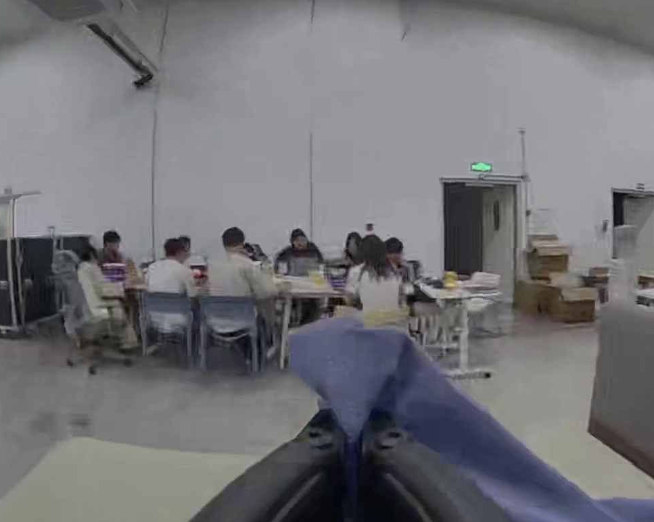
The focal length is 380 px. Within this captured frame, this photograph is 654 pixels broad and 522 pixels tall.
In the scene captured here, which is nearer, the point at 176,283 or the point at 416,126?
the point at 176,283

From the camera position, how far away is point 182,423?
2.391m

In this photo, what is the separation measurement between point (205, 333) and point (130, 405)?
861 millimetres

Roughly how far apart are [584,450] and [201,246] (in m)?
5.729

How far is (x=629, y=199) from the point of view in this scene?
6829mm

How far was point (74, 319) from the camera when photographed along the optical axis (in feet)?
10.180

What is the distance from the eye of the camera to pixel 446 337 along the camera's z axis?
12.929 feet

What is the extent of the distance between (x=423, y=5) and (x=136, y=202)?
604.8 centimetres

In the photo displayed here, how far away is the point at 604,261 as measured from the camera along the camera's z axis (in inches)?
243.91

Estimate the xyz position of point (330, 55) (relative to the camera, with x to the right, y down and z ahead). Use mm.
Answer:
(16, -3405, 5775)

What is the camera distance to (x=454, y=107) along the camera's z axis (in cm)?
589.4

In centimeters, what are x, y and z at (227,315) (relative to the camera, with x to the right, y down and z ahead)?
(-79.2, 43.6, 298.7)

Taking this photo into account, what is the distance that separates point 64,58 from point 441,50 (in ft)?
23.087

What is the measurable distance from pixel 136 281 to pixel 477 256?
5705 millimetres

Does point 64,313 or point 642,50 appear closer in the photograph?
point 64,313

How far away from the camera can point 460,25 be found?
5.784 meters

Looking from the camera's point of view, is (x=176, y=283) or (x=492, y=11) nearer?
(x=176, y=283)

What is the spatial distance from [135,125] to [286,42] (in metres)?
2.888

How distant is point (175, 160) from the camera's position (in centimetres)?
581.8

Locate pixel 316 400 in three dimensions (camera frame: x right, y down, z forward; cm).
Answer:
(-9.2, 107.3, 284.6)

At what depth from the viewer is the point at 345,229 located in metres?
5.960
